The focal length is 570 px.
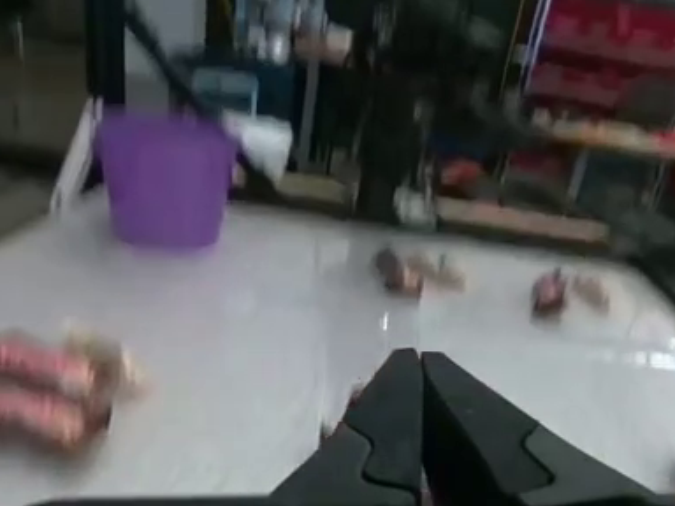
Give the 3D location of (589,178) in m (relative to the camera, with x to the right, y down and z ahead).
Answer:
(1.624, -0.478, 3.621)

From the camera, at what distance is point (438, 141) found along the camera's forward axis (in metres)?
0.56

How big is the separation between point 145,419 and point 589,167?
147.14 inches

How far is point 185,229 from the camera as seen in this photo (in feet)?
1.91

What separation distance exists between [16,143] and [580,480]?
0.88 metres

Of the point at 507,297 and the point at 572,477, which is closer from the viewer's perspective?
the point at 572,477

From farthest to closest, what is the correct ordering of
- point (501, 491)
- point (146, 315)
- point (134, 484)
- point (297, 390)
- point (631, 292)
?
point (631, 292) > point (146, 315) > point (297, 390) > point (134, 484) > point (501, 491)

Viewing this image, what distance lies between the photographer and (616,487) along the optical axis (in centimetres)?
5.8

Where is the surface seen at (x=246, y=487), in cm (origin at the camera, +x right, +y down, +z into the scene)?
(-4.9, 12.9, 31.2)

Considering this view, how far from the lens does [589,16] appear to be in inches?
131.35

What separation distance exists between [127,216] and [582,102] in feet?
11.56

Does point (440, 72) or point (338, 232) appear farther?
point (338, 232)

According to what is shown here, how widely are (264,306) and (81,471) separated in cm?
22.7

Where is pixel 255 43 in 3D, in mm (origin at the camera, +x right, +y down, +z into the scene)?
(-402, -1044, 2913)

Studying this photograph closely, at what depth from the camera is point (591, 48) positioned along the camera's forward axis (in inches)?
133.60

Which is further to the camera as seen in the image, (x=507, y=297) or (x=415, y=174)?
(x=415, y=174)

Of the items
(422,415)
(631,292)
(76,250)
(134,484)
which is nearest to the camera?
(422,415)

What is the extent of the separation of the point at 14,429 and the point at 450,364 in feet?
0.96

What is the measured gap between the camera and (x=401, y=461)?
64 millimetres

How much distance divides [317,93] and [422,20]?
2310 millimetres

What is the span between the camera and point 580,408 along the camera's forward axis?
0.43 m

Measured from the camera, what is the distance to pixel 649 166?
11.827ft

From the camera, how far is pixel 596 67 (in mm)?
3422
